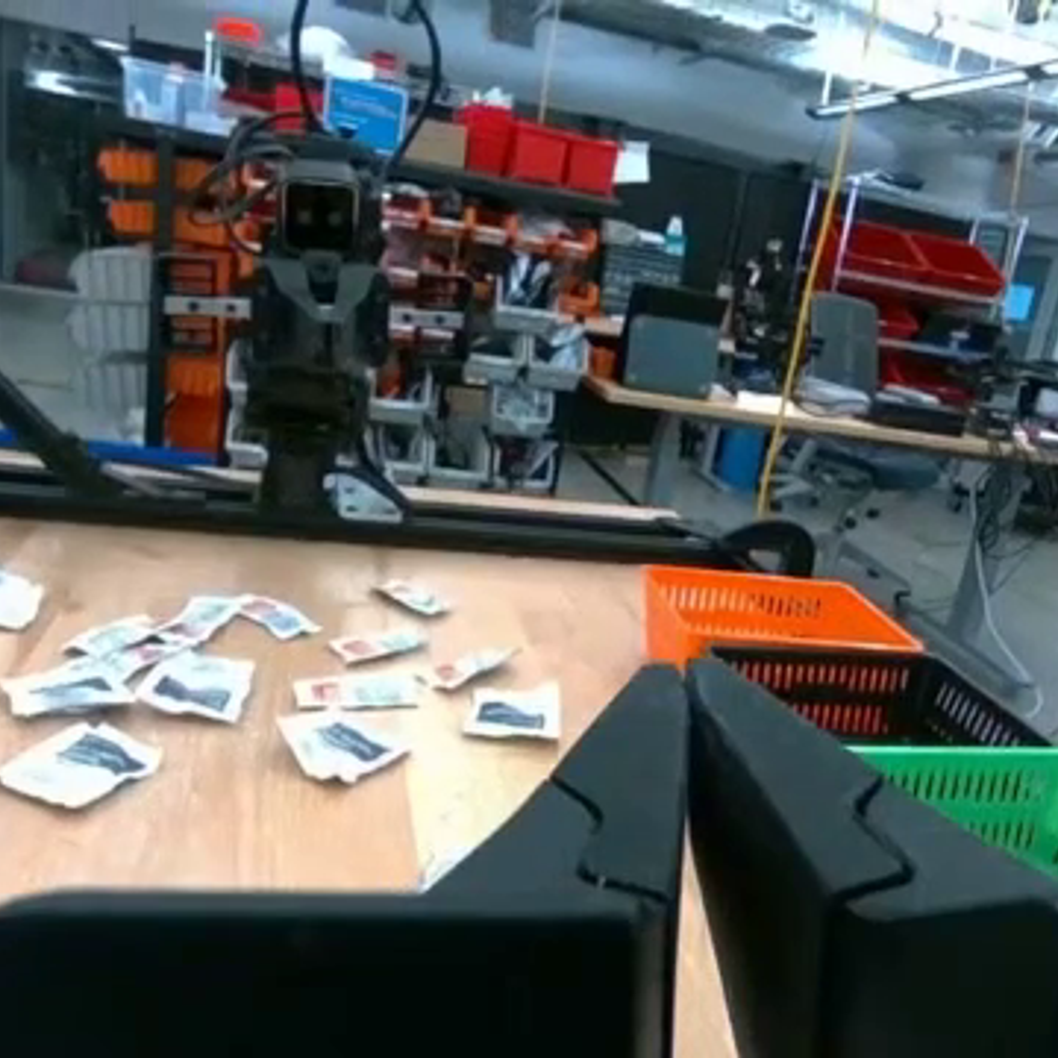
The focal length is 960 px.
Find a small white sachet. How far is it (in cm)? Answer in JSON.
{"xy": [89, 759], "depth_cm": 40.9}
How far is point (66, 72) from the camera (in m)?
5.01
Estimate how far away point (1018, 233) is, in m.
4.84
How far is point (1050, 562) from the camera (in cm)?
417.7
